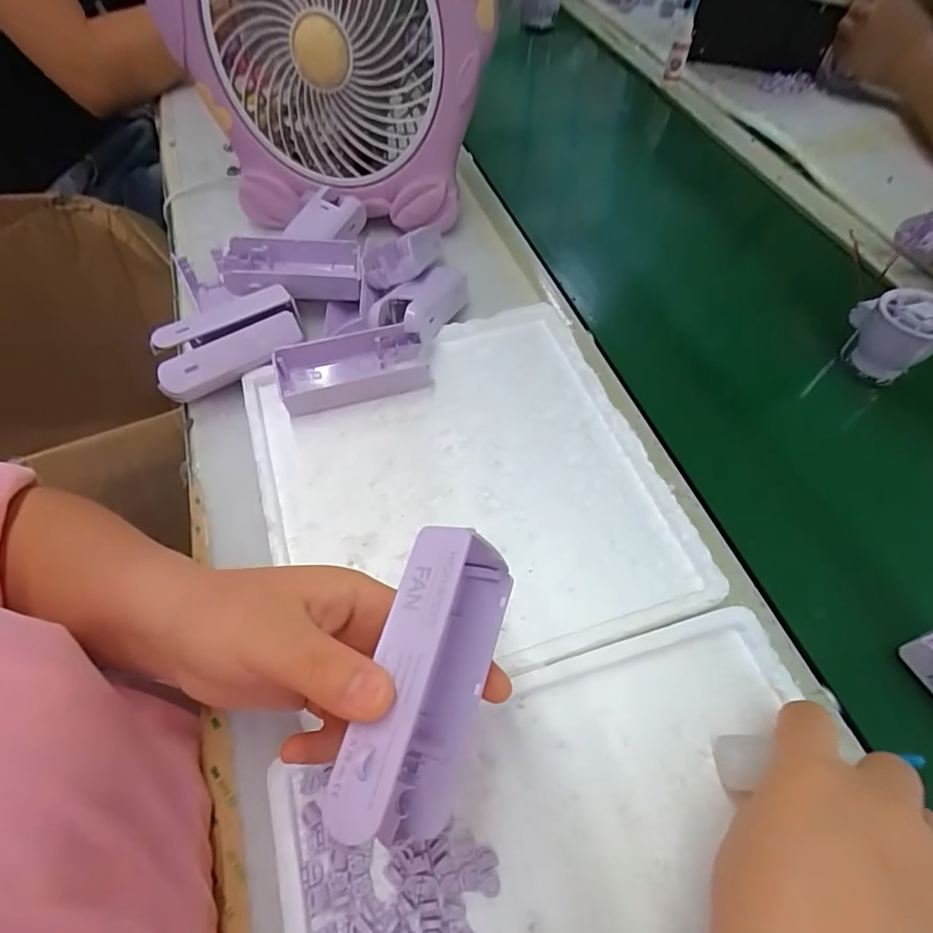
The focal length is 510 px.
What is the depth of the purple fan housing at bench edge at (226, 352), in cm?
38.3
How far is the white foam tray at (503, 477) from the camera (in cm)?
34.5
